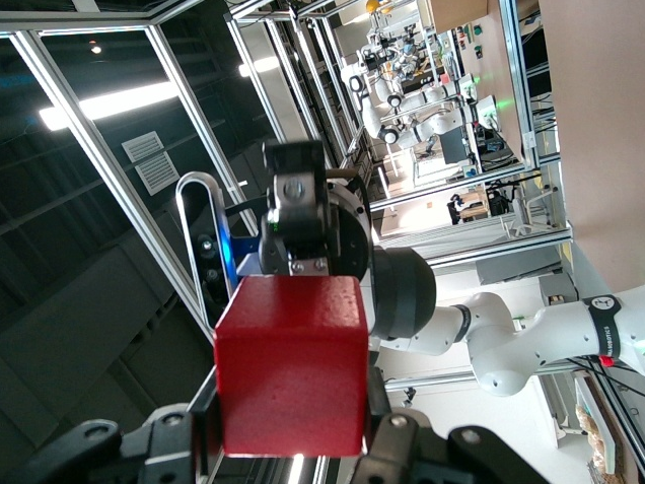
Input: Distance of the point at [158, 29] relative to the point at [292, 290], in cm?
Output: 156.8
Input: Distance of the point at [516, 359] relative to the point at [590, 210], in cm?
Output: 63.8
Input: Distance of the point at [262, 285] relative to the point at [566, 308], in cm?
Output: 86.8
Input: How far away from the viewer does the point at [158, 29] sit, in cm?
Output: 139.2
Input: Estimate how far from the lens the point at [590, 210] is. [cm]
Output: 114.7
